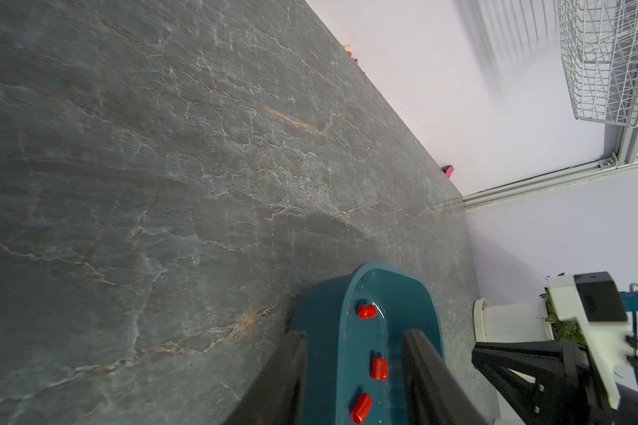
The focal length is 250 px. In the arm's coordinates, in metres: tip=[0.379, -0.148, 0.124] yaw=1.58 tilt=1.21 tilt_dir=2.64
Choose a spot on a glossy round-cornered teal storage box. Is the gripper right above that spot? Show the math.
Glossy round-cornered teal storage box: pixel (370, 334)
Where the gripper would land: (207, 345)
Offset right in the image ≈ 0.167 m
Offset up in the image ≈ 0.009 m
Image right, in the arm's axes = (cos(yaw), sin(yaw)) = (cos(1.58), sin(1.58)) = (-0.009, 1.000)
Image up, in the arm's axes = (-sin(yaw), cos(yaw)) = (-1.000, -0.009)
Move = offset right × image right + offset up × image up = 0.167 × (-0.009, 1.000) + 0.009 × (-1.000, -0.009) = (-0.011, 0.167) m
Target = tip + move = (0.379, -0.148) + (-0.011, 0.167) = (0.368, 0.019) m
Length of the move = √((-0.011)² + 0.167²) = 0.167 m
Lined up (within 0.02 m)? 0.167 ≥ 0.02, so no
